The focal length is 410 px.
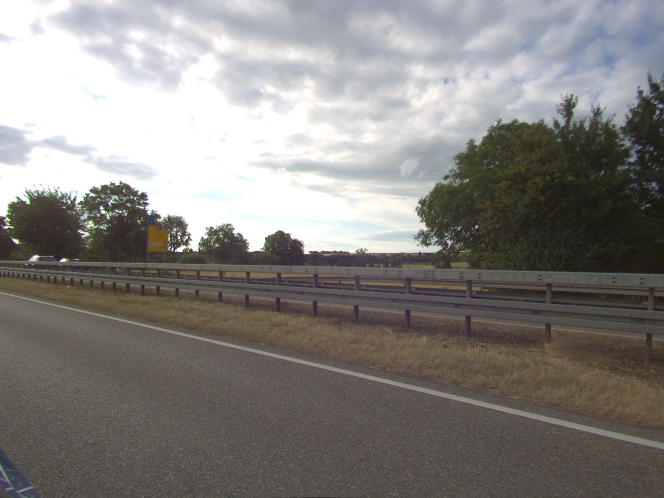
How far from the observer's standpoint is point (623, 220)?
18105 mm

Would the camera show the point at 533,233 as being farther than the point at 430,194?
No

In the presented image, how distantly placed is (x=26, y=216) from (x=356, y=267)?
64.6 meters

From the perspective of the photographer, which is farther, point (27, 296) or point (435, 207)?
point (435, 207)

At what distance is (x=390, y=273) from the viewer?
874 centimetres

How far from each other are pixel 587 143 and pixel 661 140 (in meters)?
2.30

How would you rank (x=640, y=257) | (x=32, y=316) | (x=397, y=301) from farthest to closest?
1. (x=640, y=257)
2. (x=32, y=316)
3. (x=397, y=301)

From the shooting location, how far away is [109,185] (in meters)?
48.0

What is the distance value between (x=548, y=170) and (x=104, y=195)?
45.3 m

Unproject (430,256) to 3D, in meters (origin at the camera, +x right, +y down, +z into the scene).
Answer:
(6.85, 0.49, 28.89)

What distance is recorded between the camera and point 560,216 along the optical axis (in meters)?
18.1

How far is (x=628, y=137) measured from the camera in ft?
53.5

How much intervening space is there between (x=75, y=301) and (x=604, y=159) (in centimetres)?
2069

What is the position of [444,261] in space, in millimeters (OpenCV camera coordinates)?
(7541, 825, 28125)

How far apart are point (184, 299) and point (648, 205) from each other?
19.0 metres

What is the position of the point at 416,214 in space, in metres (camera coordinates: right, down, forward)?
(5.79, -2.28, 28.48)

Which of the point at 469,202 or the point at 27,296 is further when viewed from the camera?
the point at 469,202

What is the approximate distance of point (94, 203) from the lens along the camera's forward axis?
156 feet

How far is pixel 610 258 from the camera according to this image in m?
16.9

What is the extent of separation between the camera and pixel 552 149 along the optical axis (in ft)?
55.8

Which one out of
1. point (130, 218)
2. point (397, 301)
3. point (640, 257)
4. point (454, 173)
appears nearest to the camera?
point (397, 301)

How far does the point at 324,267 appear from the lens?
1006 centimetres

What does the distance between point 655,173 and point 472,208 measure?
929 cm
